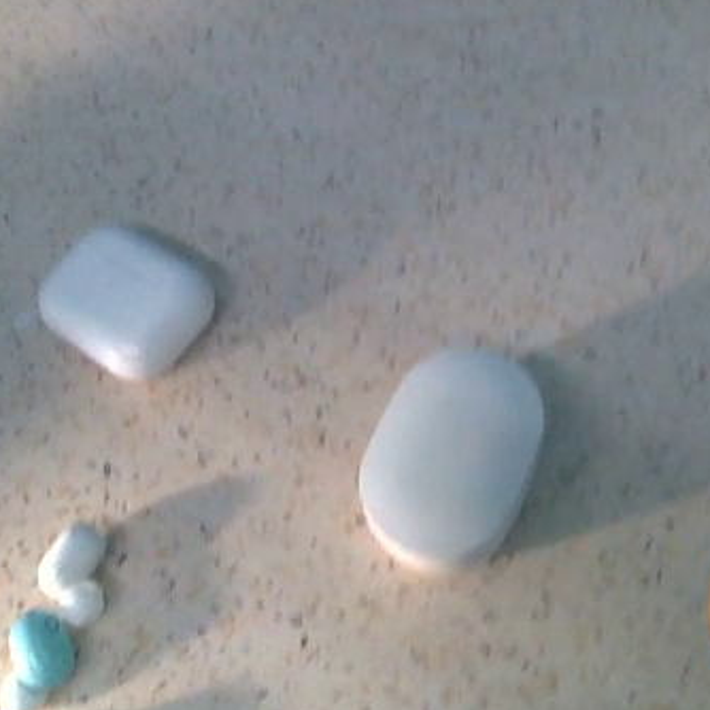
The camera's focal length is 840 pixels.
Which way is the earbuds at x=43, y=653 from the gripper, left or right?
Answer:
Hmm, left.
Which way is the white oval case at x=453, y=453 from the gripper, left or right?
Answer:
Hmm, right.
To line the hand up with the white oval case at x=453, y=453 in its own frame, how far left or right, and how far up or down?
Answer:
Go 41 mm right and 63 mm down.
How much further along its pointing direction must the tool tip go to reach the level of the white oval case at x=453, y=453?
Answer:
101 mm along the approach axis.
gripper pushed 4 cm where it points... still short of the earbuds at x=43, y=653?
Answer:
yes
